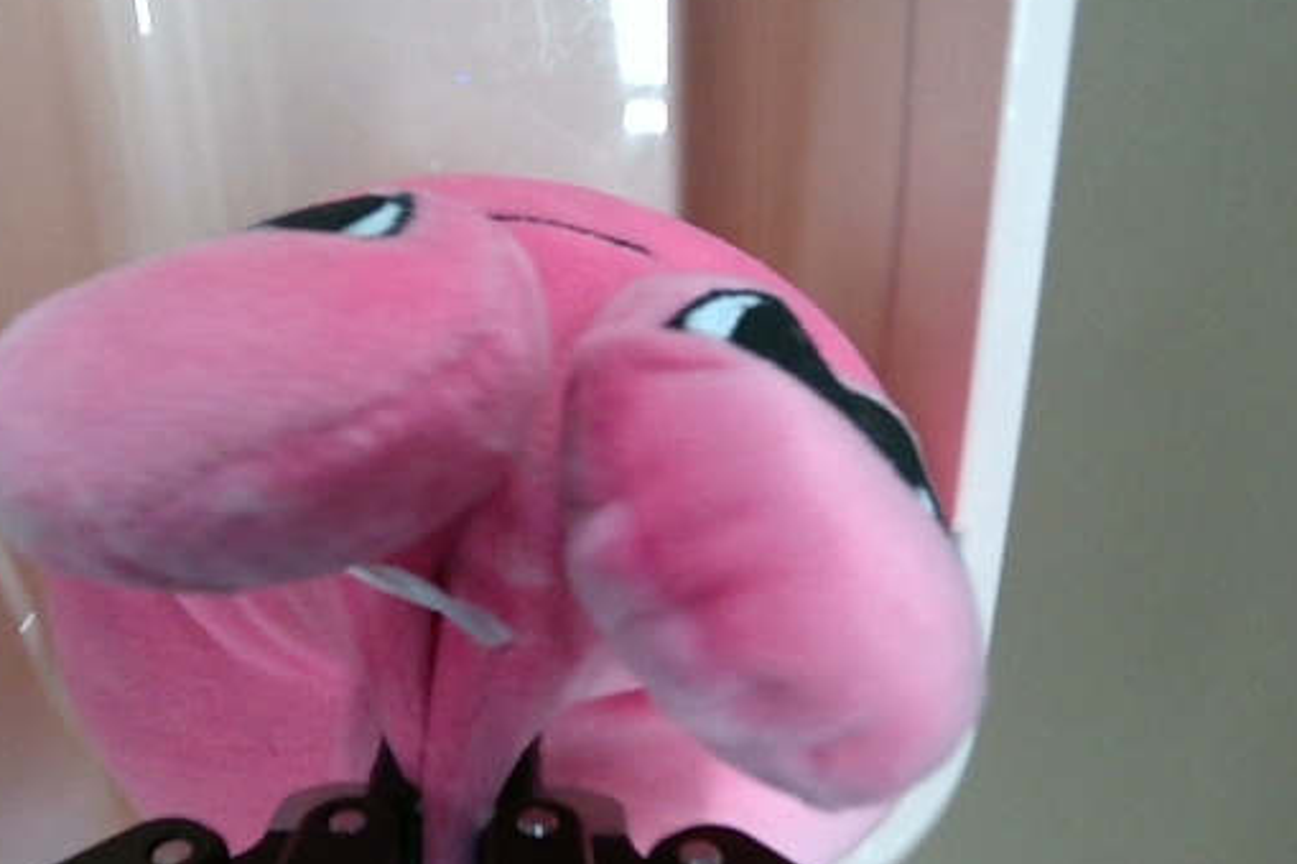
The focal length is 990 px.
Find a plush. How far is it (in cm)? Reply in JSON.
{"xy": [457, 472], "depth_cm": 13.0}
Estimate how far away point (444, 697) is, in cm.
13.2
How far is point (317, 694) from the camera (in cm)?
15.9
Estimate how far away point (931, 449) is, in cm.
20.9
